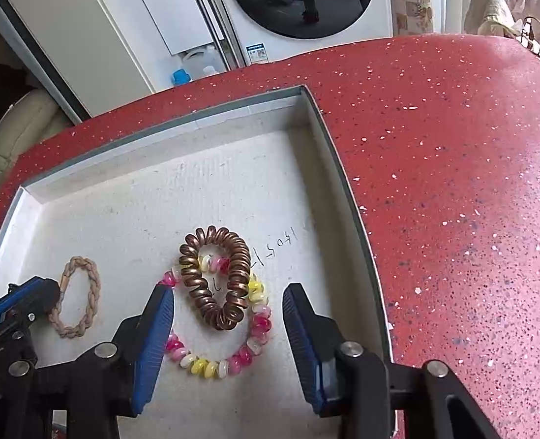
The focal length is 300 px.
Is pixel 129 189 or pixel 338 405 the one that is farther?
pixel 129 189

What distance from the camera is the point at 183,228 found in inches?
7.67

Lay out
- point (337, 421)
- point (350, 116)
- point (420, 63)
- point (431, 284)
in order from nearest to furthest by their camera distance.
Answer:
point (337, 421), point (431, 284), point (350, 116), point (420, 63)

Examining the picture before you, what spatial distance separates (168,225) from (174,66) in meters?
1.08

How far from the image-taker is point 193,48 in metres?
1.02

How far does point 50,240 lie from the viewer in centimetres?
22.2

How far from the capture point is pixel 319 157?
0.655 feet

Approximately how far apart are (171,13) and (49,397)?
3.832 ft

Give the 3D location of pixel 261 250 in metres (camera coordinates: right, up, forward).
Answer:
(-0.005, -0.018, 0.173)

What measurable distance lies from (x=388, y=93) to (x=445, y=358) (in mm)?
206

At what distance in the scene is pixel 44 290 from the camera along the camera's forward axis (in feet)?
0.51

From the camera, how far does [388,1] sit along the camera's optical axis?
0.83 m

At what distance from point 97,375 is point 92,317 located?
0.13 metres

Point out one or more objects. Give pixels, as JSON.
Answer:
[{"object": "pink-and-yellow coil tie", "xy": [230, 338]}, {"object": "bronze coil tie", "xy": [218, 277]}]

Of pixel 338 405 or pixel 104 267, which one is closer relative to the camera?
pixel 338 405

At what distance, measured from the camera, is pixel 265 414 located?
0.406ft

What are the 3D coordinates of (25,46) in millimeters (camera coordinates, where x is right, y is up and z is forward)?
(-726, 546, 585)

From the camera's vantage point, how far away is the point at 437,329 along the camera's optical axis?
13.0cm
